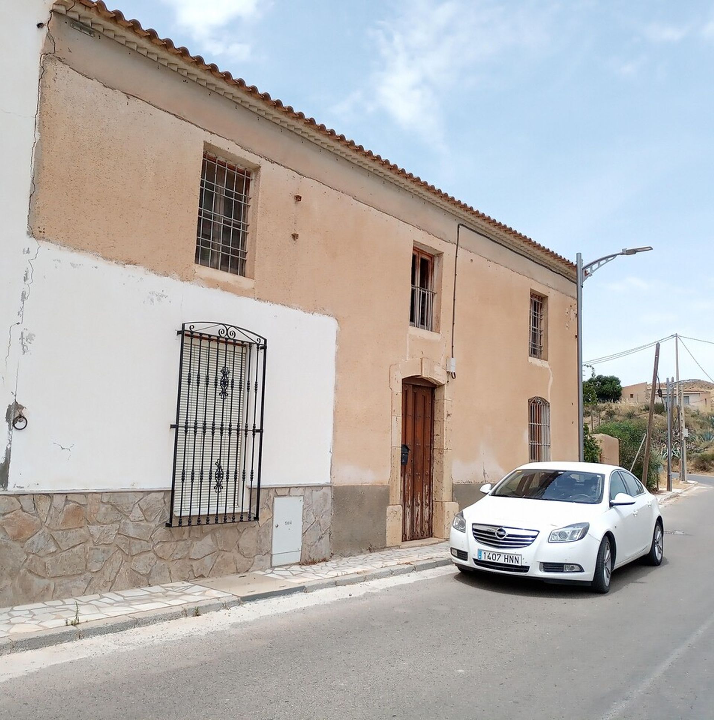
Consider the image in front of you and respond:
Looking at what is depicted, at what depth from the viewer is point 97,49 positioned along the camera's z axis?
23.5 feet

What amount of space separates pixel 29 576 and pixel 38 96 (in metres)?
4.56

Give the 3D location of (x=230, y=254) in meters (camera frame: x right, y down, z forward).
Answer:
(-1.60, -1.32, 8.68)

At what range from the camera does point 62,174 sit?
6820 millimetres

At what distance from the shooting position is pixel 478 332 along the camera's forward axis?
508 inches

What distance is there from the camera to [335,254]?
389 inches

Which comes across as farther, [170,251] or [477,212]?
[477,212]

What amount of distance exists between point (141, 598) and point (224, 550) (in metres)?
1.47

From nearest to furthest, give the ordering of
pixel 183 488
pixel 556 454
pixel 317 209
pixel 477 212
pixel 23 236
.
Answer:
pixel 23 236, pixel 183 488, pixel 317 209, pixel 477 212, pixel 556 454

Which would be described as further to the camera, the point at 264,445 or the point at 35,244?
the point at 264,445

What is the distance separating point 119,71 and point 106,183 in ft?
4.11

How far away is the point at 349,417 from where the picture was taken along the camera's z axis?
9922 mm

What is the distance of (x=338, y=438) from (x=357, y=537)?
4.82 feet

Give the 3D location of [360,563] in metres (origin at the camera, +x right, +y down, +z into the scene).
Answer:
(0.04, 2.71, 9.15)

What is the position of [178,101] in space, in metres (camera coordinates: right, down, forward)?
(-2.06, -2.98, 7.94)

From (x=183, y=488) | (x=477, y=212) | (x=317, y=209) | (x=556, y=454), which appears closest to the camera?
(x=183, y=488)

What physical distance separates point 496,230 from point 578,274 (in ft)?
9.26

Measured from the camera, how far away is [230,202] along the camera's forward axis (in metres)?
8.75

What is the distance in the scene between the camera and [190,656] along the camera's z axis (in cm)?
526

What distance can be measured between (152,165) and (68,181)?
3.47 ft

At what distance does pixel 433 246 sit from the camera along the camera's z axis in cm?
1191

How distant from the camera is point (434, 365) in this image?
38.1 ft
